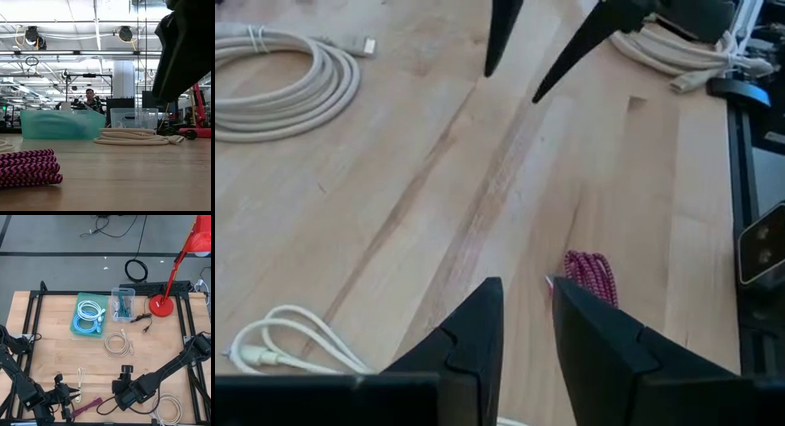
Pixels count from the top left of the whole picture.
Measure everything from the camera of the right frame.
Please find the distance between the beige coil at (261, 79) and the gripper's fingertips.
about 35.2 centimeters
